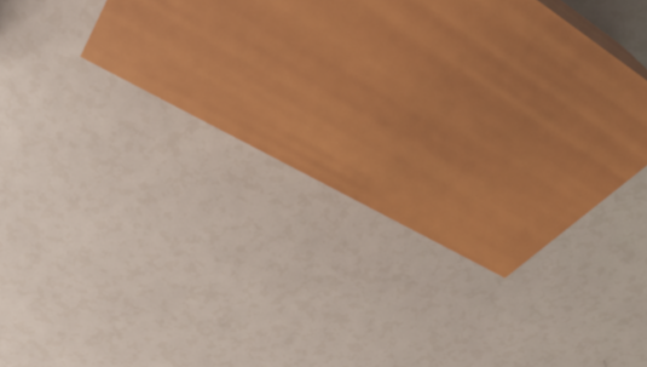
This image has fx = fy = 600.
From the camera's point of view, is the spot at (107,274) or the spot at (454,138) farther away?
spot at (107,274)

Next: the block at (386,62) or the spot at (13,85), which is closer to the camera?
block at (386,62)

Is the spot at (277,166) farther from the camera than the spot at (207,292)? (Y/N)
N

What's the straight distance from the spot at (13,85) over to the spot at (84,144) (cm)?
2.4

